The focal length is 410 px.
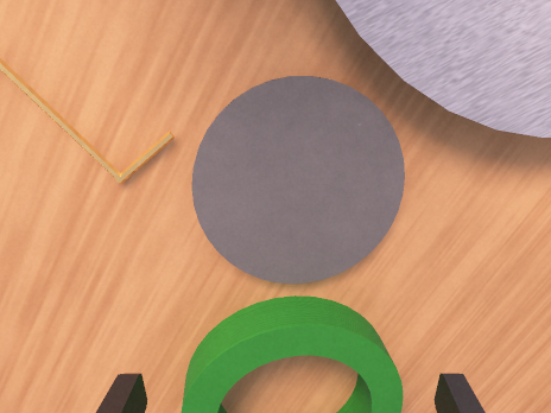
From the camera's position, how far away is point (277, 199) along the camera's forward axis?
0.568 feet

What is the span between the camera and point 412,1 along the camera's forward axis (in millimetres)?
144

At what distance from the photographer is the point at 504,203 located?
0.190 metres

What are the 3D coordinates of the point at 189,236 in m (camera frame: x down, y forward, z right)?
(0.013, 0.179, -0.037)

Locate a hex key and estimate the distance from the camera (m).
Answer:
[43,102], 0.153 m

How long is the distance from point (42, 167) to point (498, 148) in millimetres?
190

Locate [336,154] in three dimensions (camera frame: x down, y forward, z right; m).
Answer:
(-0.021, 0.169, 0.025)

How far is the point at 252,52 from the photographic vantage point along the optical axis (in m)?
0.157

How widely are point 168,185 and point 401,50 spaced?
10.3cm

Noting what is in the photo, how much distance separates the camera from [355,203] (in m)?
0.177

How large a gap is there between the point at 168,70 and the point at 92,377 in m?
0.148

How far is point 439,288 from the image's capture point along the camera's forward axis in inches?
7.99

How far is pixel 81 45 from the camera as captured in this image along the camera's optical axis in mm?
151

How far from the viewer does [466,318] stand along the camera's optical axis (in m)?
0.212

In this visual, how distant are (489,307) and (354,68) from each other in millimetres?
145

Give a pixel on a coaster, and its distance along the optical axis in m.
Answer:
[298, 179], 0.171 m
